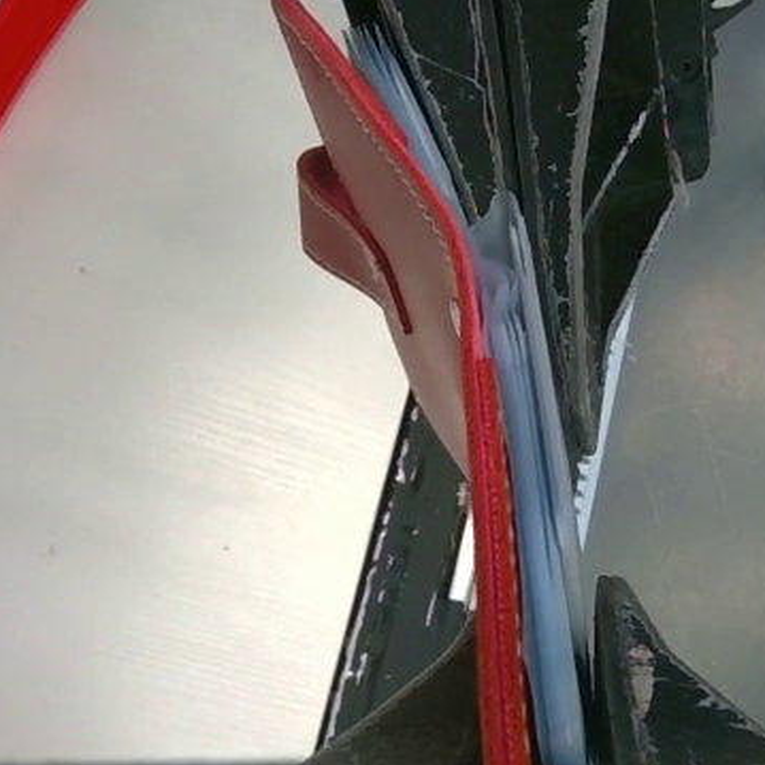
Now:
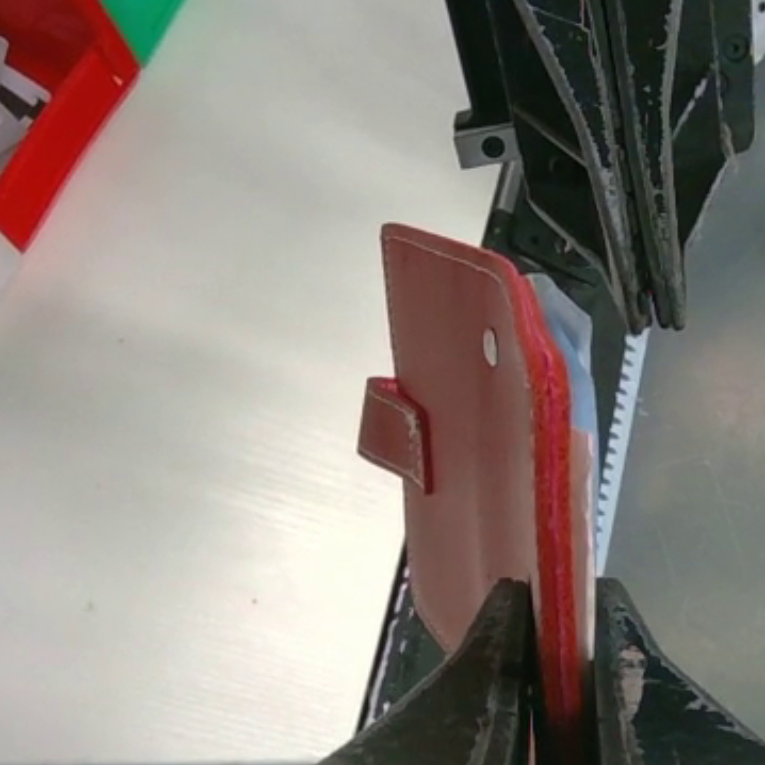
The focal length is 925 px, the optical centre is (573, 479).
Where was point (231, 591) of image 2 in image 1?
[201, 536]
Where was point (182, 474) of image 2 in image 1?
[148, 413]
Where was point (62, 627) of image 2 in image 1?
[22, 572]
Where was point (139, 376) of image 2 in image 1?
[102, 307]
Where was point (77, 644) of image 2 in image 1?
[38, 590]
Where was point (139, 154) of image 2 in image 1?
[100, 67]
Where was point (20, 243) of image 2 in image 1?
out of view
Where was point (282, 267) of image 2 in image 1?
[255, 195]
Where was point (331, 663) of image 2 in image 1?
[306, 612]
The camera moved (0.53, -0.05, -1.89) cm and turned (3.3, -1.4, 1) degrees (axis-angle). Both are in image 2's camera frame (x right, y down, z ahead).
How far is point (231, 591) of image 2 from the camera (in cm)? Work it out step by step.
Same point in image 1: (201, 536)
Lens distortion: small
Corrected for the turn = (201, 536) rotated by (-3.3, 1.4, -1) degrees = (227, 595)
Parallax in x = 227 - 231 = -4 px, too small to triangulate
Estimated depth ≈ 47.0 cm
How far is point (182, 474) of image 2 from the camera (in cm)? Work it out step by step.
Same point in image 1: (148, 413)
Lens distortion: small
Corrected for the turn = (148, 413) rotated by (-3.3, 1.4, -1) degrees = (175, 474)
Parallax in x = 175 - 182 = -7 px, too small to triangulate
Estimated depth ≈ 46.8 cm
